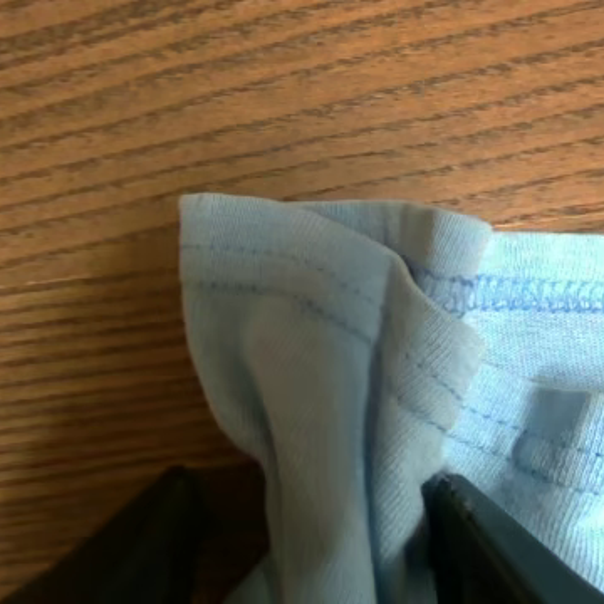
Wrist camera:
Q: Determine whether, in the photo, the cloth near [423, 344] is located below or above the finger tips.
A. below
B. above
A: B.
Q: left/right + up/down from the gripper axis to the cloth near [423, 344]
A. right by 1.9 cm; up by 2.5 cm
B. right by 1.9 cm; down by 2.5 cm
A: A.
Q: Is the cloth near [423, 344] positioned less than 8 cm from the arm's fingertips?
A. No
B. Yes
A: B.
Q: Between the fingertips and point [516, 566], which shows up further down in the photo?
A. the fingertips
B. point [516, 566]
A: B.
